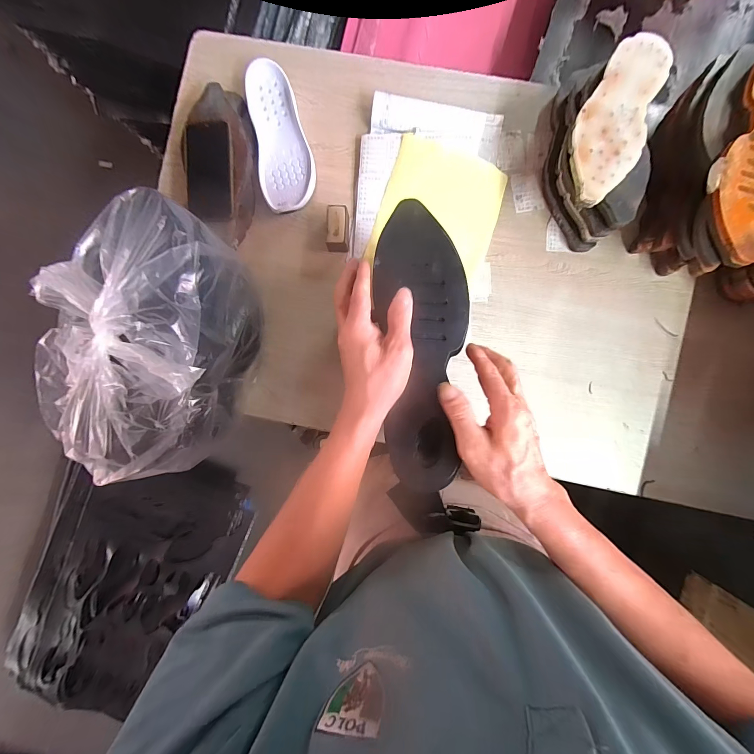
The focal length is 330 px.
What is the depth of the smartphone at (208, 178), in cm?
55.1
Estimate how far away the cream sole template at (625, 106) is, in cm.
46.7
